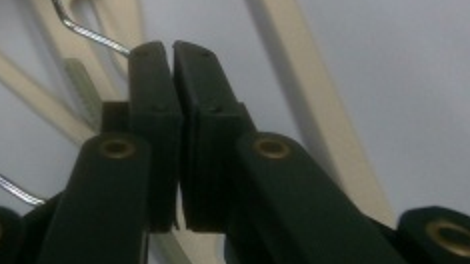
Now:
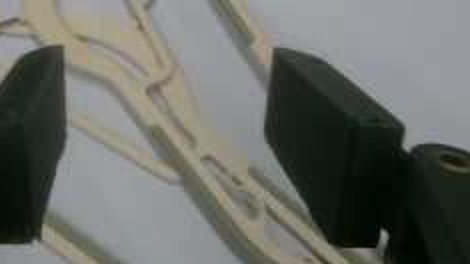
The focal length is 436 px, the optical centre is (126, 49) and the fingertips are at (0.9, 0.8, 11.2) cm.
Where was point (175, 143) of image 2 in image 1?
[96, 86]
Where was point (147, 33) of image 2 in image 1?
out of view
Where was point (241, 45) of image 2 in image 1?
out of view
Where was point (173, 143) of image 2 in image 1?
[93, 85]
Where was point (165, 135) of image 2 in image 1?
[84, 73]
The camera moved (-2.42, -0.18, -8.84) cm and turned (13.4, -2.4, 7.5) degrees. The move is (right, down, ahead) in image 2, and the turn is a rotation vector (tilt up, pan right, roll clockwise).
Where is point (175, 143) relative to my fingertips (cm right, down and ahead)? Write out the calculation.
Same point in image 1: (96, 86)
Lens distortion: small
Without the rotation = (96, 86) rotated by (-13.4, 2.4, -7.5) degrees = (126, 195)
Shift in y = 195 - 143 = 52 px
Pixels from centre = 195 - 49 = 146 px
Depth = (focal length × move down - pixels from centre × move ahead) / shift = (436 × (-0.18) - 146 × (-8.84)) / 52 = (-78.48 - (-1290.64)) / 52 = 1212.16 / 52 = 23.3 cm
Right of the camera = (x - centre x) × depth / focal length = (175 - 126) × 23.3 / 436 = 2.6 cm
Down from the camera = (y - centre y) × depth / focal length = (143 - 49) × 23.3 / 436 = 5.0 cm
Offset = (right, down, depth) - fingertips = (2.6, 5.0, 23.3) - (0.9, 0.8, 11.2) = (1.7, 4.2, 12.1) cm
Between the fingers? no
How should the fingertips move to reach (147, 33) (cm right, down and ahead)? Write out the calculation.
Same point in image 1: out of view, so can't triangulate
Depth ≈ 26.7 cm
Right of the camera = (x - centre x) × depth / focal length = (147 - 126) × 26.7 / 436 = 1.3 cm
Down from the camera = (y - centre y) × depth / focal length = (33 - 49) × 26.7 / 436 = -1.0 cm
Offset = (right, down, depth) - fingertips = (1.3, -1.0, 26.7) - (0.9, 0.8, 11.2) = (0.4, -1.8, 15.5) cm
Between the fingers? no
